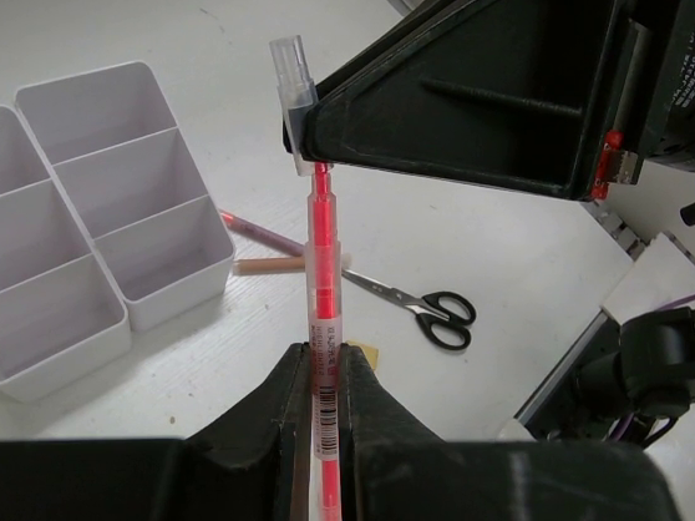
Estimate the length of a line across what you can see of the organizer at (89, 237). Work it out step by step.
True span: about 18.6 cm
Edge pixels: (6, 107), (121, 353)
Apparent span = sqrt((121 - 6)^2 + (353 - 107)^2) = 272 px
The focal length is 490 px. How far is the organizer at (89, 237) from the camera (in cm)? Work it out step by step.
Depth = focal length * true span / apparent span = 490 * 18.6 / 272 = 33.5 cm
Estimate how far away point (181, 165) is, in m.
0.391
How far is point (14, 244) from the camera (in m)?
0.348
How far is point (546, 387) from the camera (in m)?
0.517
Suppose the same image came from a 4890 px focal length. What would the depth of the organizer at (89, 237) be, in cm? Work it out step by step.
Depth = focal length * true span / apparent span = 4890 * 18.6 / 272 = 334.4 cm
